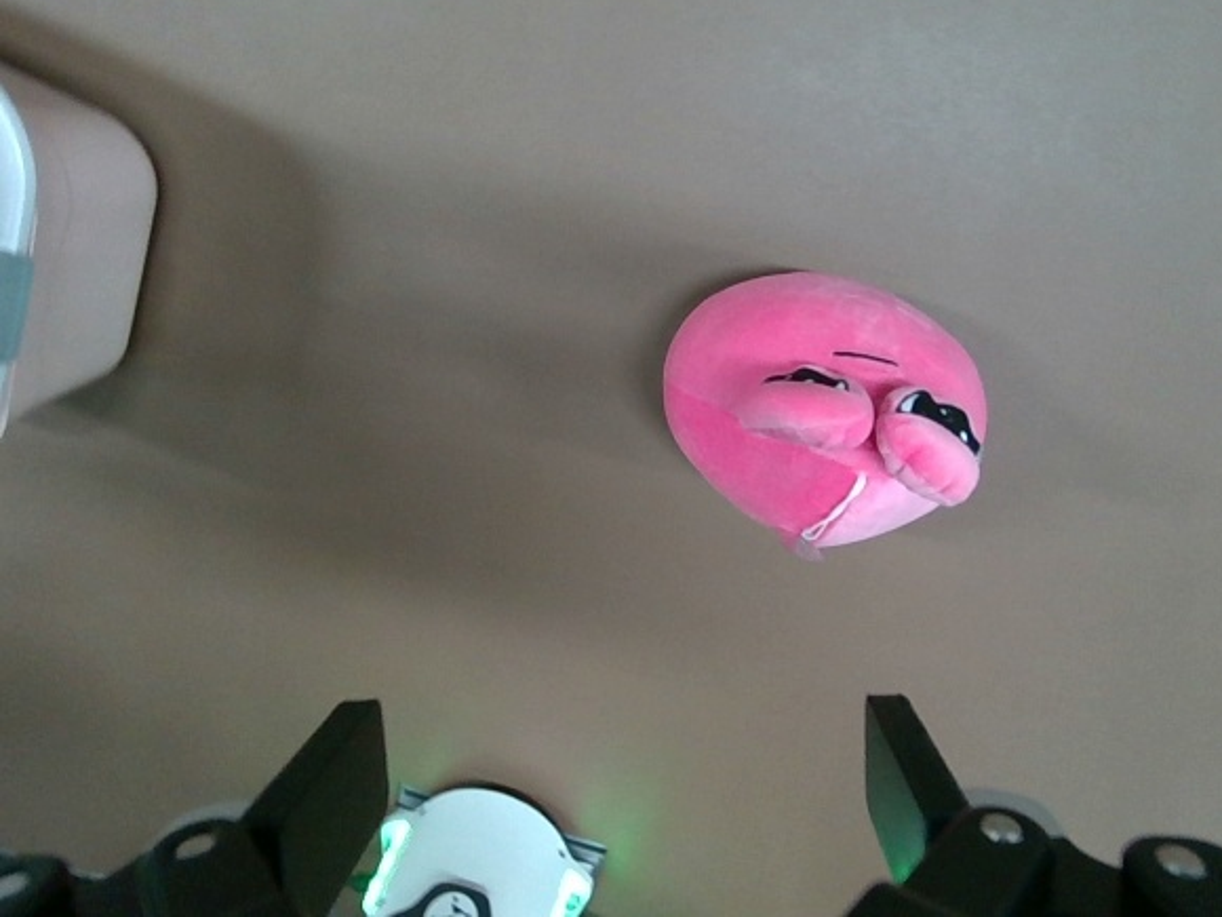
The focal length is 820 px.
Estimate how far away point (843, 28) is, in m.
0.478
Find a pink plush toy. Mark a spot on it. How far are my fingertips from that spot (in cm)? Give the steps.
Where the fingertips would meet: pixel (625, 711), depth ≈ 16.4 cm
Pink plush toy: pixel (822, 401), depth ≈ 36.1 cm
Ahead = object depth - fingertip depth = 36.1 - 16.4 = 19.7 cm
Right of the fingertips ≈ 7.4 cm
Down from the fingertips ≈ -6.5 cm
Straight-line distance = sqrt(ahead^2 + right^2 + down^2) = sqrt(19.7^2 + 7.4^2 + (-6.5)^2) = 22.0 cm
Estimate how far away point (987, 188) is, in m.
0.497
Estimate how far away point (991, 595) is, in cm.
58.3
